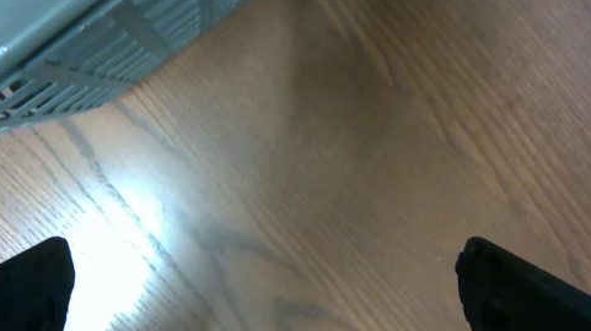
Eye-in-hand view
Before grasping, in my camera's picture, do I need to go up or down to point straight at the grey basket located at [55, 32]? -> Up
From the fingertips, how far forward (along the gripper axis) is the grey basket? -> 1.1 cm
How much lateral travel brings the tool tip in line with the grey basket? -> 4.1 cm left
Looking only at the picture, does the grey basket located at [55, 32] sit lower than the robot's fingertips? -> No
